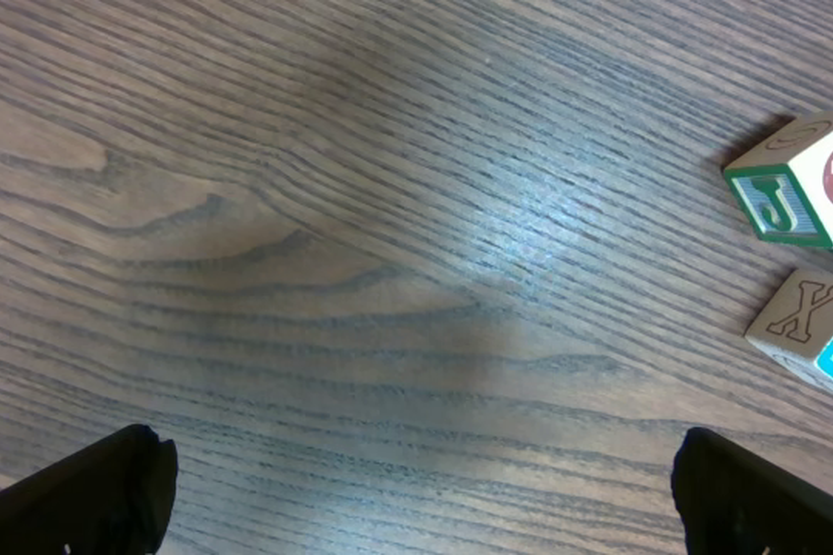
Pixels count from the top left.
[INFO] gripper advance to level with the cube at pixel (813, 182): 64 mm
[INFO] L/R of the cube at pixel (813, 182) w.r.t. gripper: right
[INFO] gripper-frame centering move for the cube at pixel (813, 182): 113 mm right; 36 mm up
